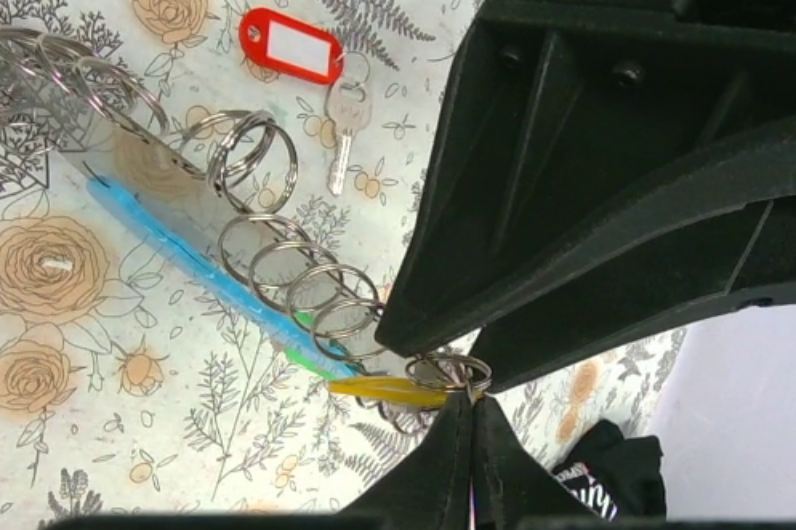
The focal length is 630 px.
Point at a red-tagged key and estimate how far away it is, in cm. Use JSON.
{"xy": [281, 42], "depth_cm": 25.4}
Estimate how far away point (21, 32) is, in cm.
19.5
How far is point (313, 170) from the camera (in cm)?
28.6
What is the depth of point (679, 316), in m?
0.160
